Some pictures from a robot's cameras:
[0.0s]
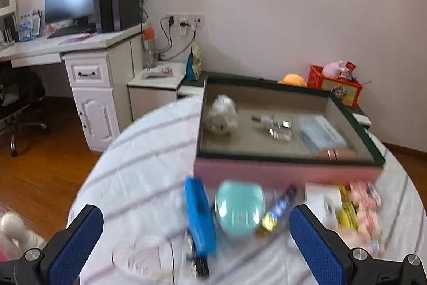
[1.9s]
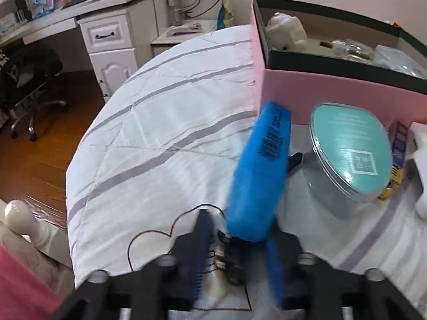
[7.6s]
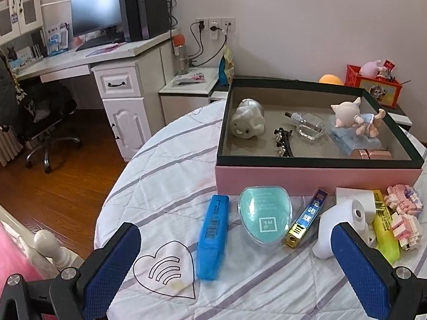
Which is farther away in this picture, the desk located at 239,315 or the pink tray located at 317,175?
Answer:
pink tray
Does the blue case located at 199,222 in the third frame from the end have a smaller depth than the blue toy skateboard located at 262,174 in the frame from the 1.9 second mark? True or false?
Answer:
False
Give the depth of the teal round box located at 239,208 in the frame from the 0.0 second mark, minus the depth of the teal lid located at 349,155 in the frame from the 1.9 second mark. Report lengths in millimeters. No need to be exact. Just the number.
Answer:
108
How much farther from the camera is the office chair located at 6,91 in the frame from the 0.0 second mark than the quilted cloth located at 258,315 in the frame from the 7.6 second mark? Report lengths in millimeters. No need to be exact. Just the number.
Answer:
1014
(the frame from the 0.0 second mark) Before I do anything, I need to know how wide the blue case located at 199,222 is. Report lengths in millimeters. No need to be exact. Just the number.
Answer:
27
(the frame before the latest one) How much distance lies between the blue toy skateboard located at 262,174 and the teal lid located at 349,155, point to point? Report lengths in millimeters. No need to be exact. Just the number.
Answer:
49
